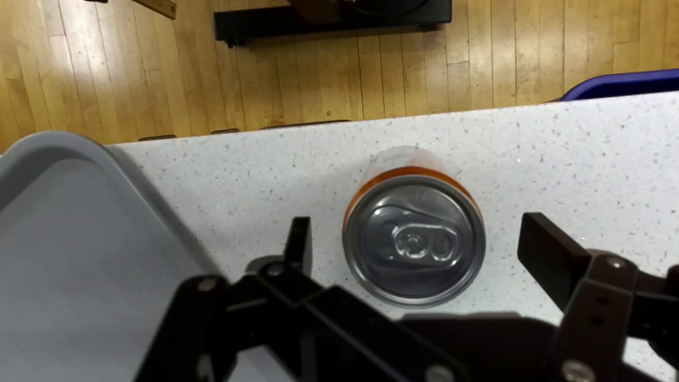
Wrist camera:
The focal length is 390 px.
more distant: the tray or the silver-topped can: tray
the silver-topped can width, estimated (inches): 2.1
